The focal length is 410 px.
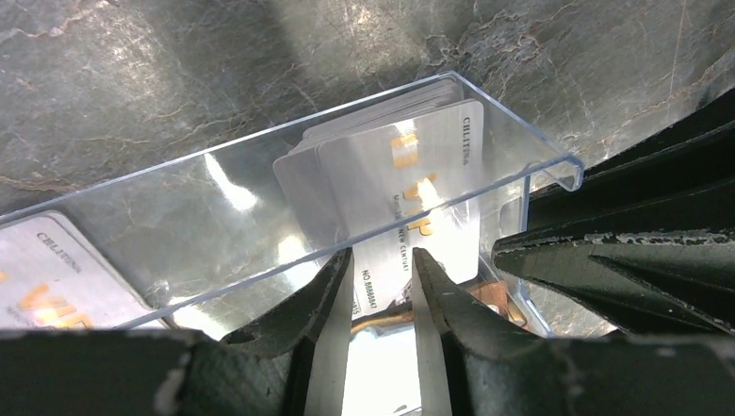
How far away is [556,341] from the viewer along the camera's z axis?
0.033 metres

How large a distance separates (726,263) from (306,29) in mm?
128

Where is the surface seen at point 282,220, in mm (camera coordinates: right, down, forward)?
(-32, 5, 158)

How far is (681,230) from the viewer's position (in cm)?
9.2

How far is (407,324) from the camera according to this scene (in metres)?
0.210

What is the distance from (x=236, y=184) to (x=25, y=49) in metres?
0.063

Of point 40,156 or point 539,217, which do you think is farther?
point 539,217

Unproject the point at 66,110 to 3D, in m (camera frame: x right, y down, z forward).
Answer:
(-0.083, -0.027, 0.115)

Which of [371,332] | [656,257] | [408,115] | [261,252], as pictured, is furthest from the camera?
[371,332]

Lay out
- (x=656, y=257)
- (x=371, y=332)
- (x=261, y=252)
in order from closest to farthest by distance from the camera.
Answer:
1. (x=656, y=257)
2. (x=261, y=252)
3. (x=371, y=332)

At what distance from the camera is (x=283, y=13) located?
0.378 ft

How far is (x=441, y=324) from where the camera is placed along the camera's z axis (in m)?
0.081

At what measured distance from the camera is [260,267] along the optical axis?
0.168 m

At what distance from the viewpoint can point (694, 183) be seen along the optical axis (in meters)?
0.107

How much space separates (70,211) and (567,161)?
156 millimetres

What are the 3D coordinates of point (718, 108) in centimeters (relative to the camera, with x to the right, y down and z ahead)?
(9.3, -2.6, 10.2)

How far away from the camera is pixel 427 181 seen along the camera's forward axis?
13.9 centimetres

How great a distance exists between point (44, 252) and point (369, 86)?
0.119 metres

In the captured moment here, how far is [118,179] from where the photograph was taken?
131 mm

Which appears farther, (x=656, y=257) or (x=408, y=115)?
(x=408, y=115)

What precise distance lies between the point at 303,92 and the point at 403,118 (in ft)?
0.108

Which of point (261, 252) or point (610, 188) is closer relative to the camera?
point (610, 188)

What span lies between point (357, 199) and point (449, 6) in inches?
2.67
